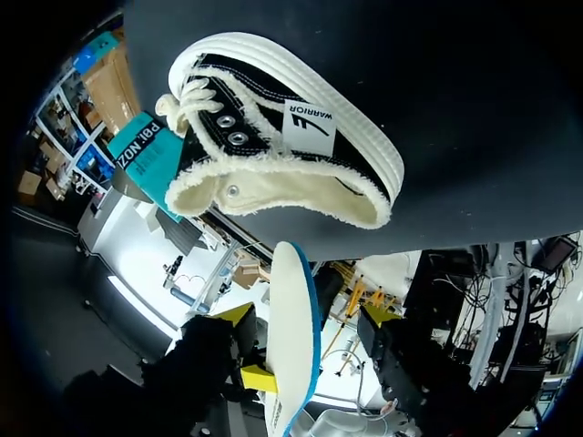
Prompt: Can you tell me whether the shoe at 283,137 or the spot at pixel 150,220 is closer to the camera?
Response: shoe at 283,137

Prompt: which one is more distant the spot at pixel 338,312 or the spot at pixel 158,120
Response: spot at pixel 338,312

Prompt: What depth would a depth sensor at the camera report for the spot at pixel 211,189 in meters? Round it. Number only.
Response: 0.14

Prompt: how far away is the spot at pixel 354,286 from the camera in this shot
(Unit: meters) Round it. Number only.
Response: 3.00

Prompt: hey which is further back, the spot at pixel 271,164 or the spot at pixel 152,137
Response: spot at pixel 152,137

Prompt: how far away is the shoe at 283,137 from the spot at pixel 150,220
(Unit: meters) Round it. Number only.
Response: 3.94

